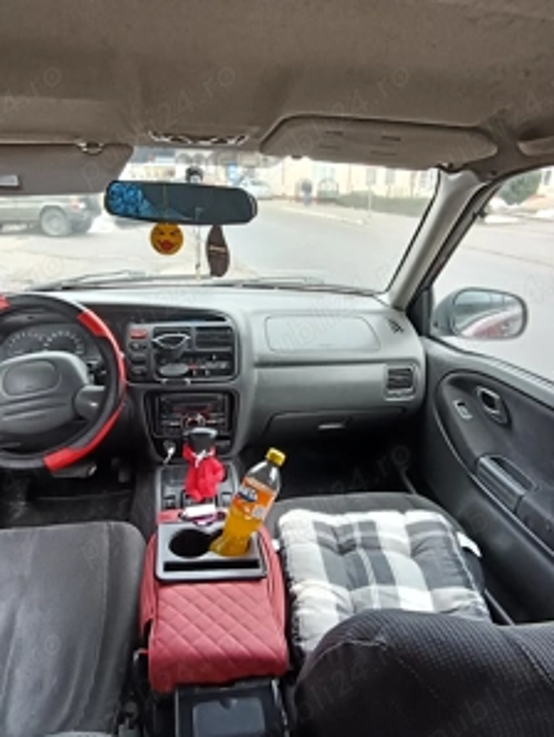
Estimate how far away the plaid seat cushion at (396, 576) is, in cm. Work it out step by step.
Opposite edges: (287, 583), (481, 584)
Real size ≈ 40.9 cm
Size in pixels = √((481 - 287)² + (584 - 583)²) = 194 px
Focal length ≈ 490 px
Distance = focal length × real size / size in pixels = 490 × 40.9 / 194 = 103.3 cm
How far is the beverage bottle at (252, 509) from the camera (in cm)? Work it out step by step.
Opposite edges: (279, 450), (224, 556)
Real size ≈ 21.7 cm
Size in pixels = √((279 - 224)² + (556 - 450)²) = 119 px
Distance = focal length × real size / size in pixels = 490 × 21.7 / 119 = 89.4 cm
